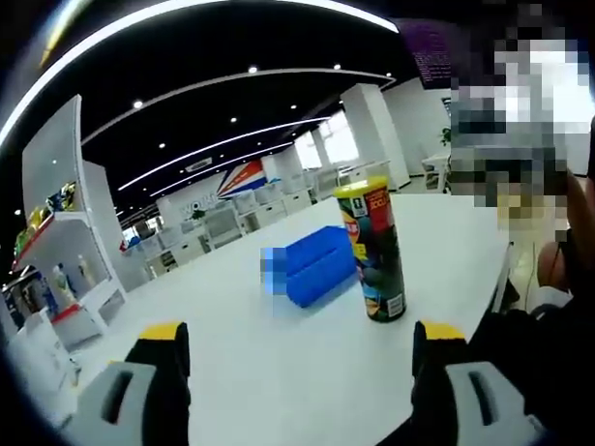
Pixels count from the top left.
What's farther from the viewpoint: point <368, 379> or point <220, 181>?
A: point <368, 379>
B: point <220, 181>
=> B
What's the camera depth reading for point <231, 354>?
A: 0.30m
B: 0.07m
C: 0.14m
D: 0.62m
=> A
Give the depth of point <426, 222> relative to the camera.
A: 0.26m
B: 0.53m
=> B
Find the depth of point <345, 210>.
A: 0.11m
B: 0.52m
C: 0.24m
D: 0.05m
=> C
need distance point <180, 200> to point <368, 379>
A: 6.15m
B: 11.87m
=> A
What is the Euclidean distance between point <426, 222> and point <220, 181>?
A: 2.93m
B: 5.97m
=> B
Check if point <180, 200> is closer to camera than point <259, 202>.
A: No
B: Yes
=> A
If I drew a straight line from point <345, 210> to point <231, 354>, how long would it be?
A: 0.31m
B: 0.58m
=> A
